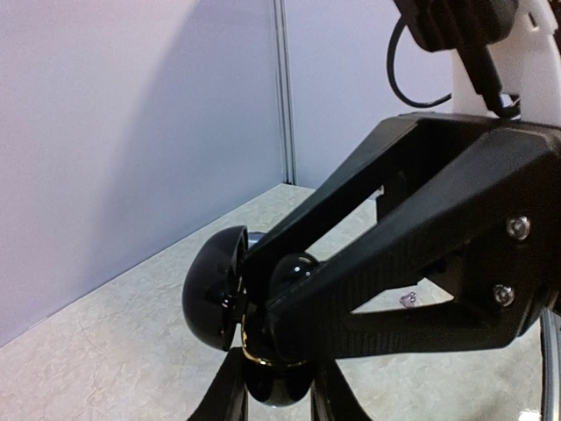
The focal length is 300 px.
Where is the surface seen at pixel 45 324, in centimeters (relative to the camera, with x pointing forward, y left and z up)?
(38.2, 40.6, -20.7)

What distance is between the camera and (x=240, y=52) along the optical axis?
2.286ft

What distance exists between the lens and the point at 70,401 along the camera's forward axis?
0.26 metres

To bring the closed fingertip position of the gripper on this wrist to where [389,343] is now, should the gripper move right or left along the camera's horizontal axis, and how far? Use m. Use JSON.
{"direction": "right", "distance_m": 0.027}

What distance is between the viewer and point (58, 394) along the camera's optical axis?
10.54 inches

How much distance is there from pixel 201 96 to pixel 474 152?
656 mm

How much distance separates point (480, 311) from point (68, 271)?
0.59 metres

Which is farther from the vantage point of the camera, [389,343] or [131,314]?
[131,314]

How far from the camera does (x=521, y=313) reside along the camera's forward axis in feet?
0.21

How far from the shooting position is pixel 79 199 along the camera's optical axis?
0.45 metres

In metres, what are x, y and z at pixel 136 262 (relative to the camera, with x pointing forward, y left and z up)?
(0.574, 0.298, -0.119)

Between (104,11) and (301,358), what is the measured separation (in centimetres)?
60.5

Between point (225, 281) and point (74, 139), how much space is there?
0.51 metres

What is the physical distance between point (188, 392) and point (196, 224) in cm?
44.4

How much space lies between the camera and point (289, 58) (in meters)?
0.82

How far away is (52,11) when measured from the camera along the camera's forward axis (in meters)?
0.32

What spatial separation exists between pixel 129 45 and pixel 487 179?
0.60 metres

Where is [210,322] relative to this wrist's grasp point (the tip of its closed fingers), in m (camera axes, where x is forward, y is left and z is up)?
(-0.025, 0.017, 0.024)

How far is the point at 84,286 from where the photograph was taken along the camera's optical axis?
0.48 meters

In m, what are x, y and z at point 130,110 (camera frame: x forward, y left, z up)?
(0.502, 0.281, 0.181)

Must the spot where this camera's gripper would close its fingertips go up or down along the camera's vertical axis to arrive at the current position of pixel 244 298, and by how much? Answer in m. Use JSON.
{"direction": "up", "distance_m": 0.027}

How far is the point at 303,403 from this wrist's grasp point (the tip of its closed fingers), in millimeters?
253

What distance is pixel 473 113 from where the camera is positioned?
0.299 ft

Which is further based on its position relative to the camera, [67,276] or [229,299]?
[67,276]

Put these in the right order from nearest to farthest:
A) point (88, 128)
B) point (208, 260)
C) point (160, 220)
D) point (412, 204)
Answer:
point (412, 204), point (208, 260), point (88, 128), point (160, 220)

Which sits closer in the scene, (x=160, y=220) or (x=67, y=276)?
(x=67, y=276)

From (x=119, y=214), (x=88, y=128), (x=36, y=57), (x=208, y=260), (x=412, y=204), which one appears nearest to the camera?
(x=412, y=204)
